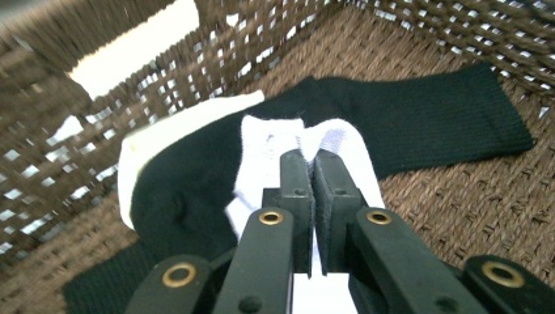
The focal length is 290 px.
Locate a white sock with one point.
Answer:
[267, 147]

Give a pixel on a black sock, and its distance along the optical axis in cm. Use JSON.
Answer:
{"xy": [420, 127], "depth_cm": 19.5}

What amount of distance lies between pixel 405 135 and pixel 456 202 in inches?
2.07

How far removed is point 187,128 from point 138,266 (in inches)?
3.39

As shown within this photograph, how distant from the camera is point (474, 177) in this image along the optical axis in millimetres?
184

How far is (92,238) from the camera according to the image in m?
0.179

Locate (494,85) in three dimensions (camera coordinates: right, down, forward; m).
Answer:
(0.152, -0.050, 0.198)

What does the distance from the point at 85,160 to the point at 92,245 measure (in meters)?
0.055

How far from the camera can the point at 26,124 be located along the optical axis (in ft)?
0.450

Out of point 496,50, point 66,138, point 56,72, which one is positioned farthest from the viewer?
point 496,50

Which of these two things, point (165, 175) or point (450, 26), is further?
point (450, 26)

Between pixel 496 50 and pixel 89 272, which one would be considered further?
pixel 496 50

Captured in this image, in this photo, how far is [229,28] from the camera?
0.610 ft

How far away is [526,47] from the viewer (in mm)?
188

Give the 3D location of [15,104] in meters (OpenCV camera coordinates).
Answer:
(-0.120, -0.024, 0.129)

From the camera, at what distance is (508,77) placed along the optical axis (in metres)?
0.209

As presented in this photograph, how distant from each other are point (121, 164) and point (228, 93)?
0.093 meters

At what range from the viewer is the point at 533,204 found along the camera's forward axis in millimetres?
174

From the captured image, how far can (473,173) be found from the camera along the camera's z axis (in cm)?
18.5
